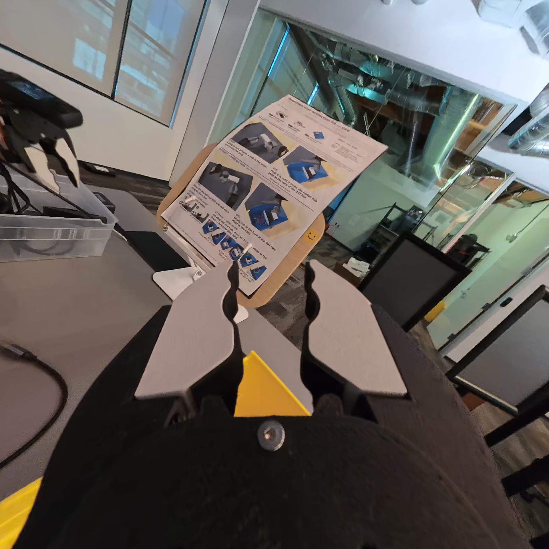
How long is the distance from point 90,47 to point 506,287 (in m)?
5.489

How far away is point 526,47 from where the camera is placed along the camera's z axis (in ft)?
5.802

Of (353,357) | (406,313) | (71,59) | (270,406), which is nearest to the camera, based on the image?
(353,357)

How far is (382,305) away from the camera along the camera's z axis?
2.806 feet

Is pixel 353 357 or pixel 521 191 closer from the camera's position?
pixel 353 357

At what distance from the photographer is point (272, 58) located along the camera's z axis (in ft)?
12.081

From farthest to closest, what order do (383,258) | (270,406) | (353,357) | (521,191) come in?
(521,191) → (383,258) → (270,406) → (353,357)

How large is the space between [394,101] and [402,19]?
5.785 ft

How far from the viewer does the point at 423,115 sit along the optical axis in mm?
3814

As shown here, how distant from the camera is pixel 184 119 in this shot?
10.196 ft

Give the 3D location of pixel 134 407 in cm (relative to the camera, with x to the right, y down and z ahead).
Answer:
(-3.6, 3.4, 5.9)

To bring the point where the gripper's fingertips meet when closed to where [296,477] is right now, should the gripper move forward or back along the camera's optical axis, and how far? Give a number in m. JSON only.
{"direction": "back", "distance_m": 0.101}

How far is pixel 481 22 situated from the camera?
185.8 cm

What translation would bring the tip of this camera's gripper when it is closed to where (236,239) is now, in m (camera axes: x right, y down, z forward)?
(-0.074, -0.064, 0.314)

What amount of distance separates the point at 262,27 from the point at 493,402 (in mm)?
4097

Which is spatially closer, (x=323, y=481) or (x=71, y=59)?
(x=323, y=481)

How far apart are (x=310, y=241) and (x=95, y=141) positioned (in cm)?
323.8

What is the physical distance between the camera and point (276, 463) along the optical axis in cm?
4.6

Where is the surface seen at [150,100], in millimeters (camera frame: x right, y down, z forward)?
(-1480, -2069, 2743)

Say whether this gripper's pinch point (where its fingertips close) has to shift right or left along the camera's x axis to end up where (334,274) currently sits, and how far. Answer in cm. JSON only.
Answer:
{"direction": "right", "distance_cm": 3.1}

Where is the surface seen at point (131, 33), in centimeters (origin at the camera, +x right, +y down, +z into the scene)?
(-141.7, -239.1, 228.1)

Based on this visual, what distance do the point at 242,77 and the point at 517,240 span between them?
510.1 centimetres

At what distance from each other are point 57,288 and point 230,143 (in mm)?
434

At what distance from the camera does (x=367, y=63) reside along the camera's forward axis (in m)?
2.946

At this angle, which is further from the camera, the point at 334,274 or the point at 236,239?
the point at 236,239

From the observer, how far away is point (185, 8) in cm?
247.7

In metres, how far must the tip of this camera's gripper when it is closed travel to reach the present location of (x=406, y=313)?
0.793
